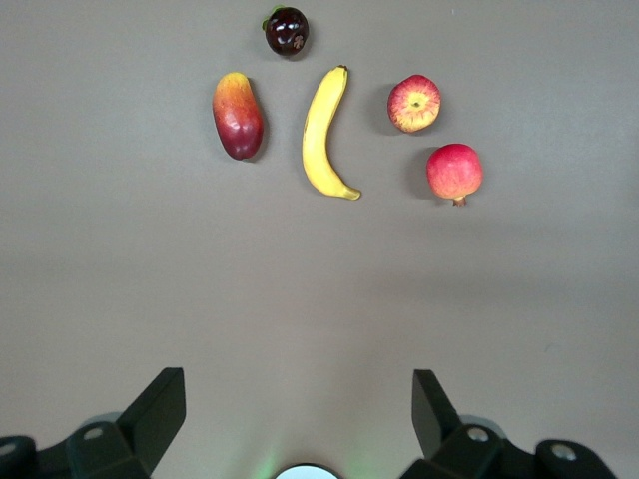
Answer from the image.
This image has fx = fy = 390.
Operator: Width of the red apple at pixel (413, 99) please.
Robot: 71 millimetres
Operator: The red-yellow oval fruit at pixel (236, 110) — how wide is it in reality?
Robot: 65 millimetres
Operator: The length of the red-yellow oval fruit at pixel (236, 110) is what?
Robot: 117 millimetres
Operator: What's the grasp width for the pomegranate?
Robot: 76 millimetres
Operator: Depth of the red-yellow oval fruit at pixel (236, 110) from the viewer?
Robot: 537 millimetres
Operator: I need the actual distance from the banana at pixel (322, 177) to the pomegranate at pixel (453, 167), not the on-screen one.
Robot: 182 millimetres
